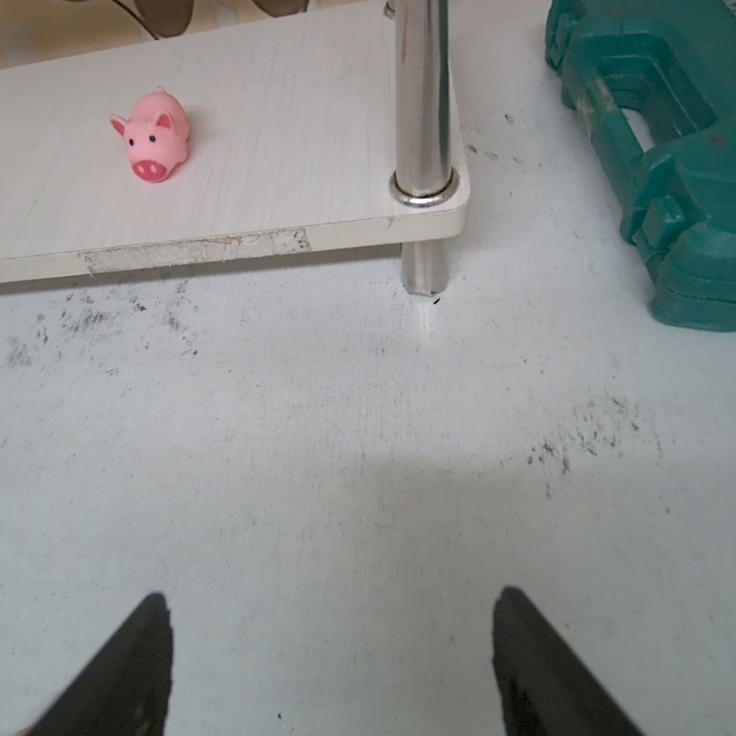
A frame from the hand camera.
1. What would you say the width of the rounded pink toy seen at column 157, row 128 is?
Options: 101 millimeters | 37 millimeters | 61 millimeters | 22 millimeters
37 millimeters
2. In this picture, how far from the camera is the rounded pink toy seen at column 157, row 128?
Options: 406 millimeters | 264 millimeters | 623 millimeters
264 millimeters
